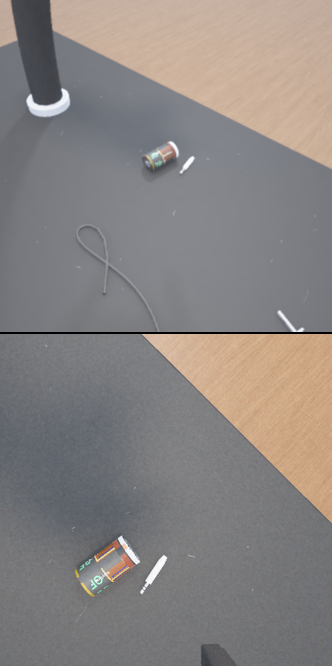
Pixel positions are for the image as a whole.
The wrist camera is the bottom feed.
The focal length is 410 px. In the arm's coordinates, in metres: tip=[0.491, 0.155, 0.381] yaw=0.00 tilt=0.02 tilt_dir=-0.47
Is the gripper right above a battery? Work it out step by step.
Battery: at (107, 566)
Spot straight below the gripper: (104, 531)
Gap right in the picture: about 0.002 m
Gap up in the picture: about -0.030 m
Picture right, in the arm's axes = (cos(yaw), sin(yaw)) = (cos(0.00), sin(0.00)) = (1.000, 0.000)
Picture up, in the arm's axes = (-sin(yaw), cos(yaw)) = (0.000, 1.000)
Move = gap right * picture right + gap up * picture up = 0.002 * (1.000, 0.000) + (-0.030) * (0.000, 1.000) = (0.002, -0.030) m
Goal = tip + move = (0.491, 0.155) + (0.002, -0.030) = (0.493, 0.125) m
Length of the move = sqrt(0.002^2 + (-0.030)^2) = 0.030 m
Lined up (within 0.02 m)? 0.030 >= 0.02, so no
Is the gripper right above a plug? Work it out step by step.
Plug: at (154, 572)
Spot straight below the gripper: (104, 531)
Gap right in the picture: about 0.052 m
Gap up in the picture: about -0.043 m
Picture right, in the arm's axes = (cos(yaw), sin(yaw)) = (cos(0.00), sin(0.00)) = (1.000, 0.000)
Picture up, in the arm's axes = (-sin(yaw), cos(yaw)) = (0.000, 1.000)
Move = gap right * picture right + gap up * picture up = 0.052 * (1.000, 0.000) + (-0.043) * (0.000, 1.000) = (0.052, -0.043) m
Goal = tip + move = (0.491, 0.155) + (0.052, -0.043) = (0.543, 0.112) m
Length of the move = sqrt(0.052^2 + (-0.043)^2) = 0.067 m
Lined up (within 0.02 m)? 0.067 >= 0.02, so no
